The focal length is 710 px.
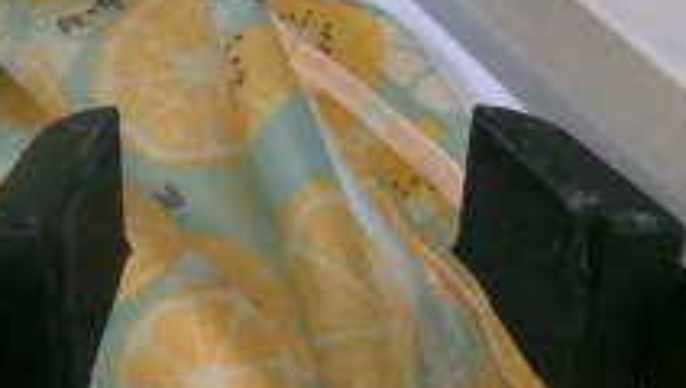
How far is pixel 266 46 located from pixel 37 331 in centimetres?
6.7

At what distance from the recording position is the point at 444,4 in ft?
0.735

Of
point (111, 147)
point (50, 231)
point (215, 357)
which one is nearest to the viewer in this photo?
point (50, 231)

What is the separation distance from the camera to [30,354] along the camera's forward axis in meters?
0.070

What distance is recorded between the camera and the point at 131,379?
0.179m

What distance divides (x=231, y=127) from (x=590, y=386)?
0.103 meters

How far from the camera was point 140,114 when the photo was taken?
0.164 meters

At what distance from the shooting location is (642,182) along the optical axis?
0.193 m

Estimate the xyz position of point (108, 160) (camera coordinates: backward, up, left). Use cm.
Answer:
(-9.1, 0.4, 3.1)

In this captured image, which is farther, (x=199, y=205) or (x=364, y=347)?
(x=199, y=205)

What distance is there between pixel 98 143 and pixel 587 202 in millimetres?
58

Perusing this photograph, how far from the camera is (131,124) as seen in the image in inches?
6.42

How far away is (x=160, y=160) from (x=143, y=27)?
3.7cm

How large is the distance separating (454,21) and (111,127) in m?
0.150

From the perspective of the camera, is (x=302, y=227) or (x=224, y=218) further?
(x=224, y=218)

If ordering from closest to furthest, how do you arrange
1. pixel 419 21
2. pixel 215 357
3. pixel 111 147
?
pixel 111 147, pixel 215 357, pixel 419 21

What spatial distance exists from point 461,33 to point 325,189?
128 mm

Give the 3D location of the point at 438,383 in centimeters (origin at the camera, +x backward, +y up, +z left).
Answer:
(-13.0, -3.3, -1.6)

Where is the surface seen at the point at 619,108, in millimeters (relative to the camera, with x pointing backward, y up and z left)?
(-187, 22, -70)

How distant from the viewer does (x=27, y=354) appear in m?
0.070

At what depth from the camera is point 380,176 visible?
0.167 meters

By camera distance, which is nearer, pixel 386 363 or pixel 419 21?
pixel 386 363

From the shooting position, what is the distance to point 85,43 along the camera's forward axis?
0.171 m
